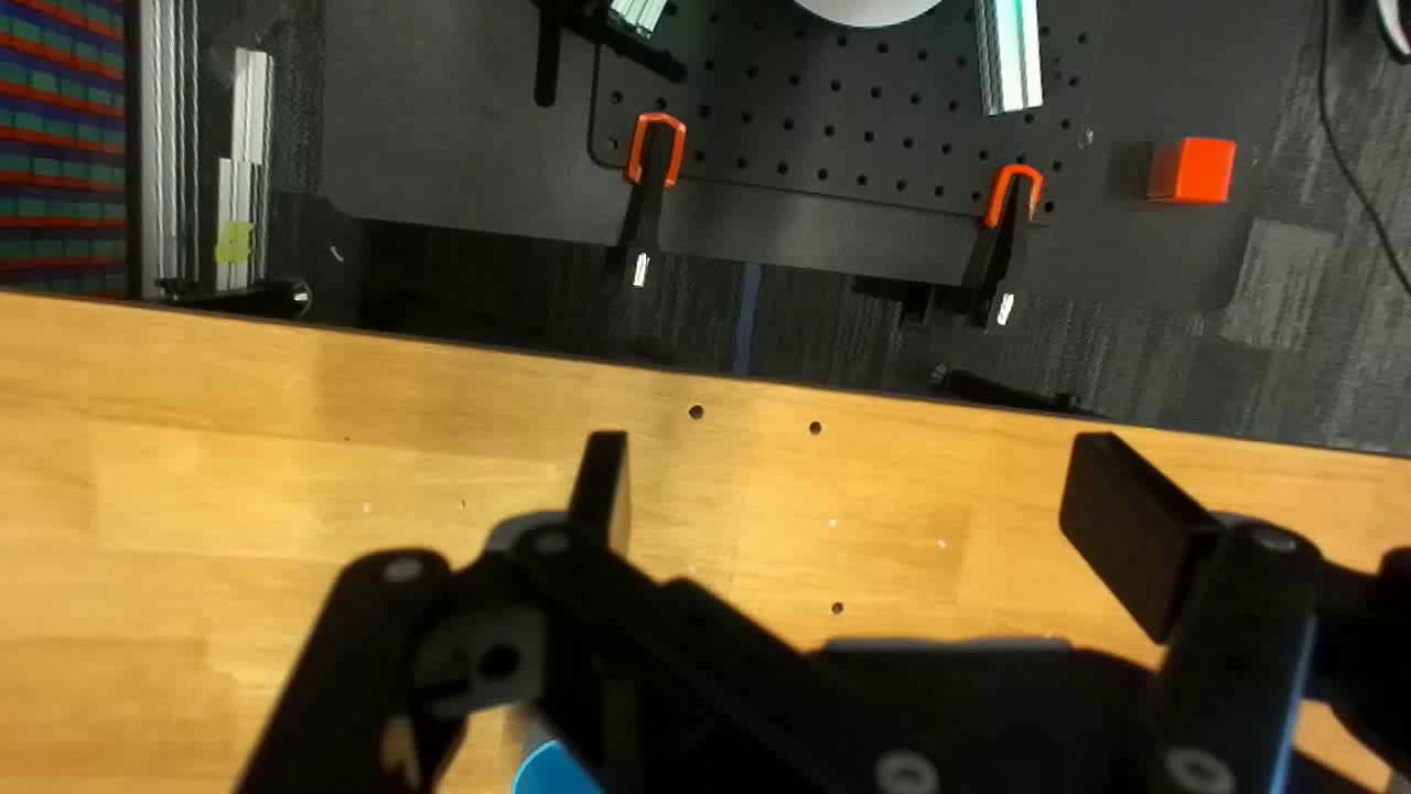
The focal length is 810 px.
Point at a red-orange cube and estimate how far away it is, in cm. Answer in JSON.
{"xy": [1193, 163], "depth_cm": 52.2}
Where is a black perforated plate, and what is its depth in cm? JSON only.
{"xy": [825, 108], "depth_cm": 49.5}
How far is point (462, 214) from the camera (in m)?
0.482
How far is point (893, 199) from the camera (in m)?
0.513
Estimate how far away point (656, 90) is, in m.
0.478
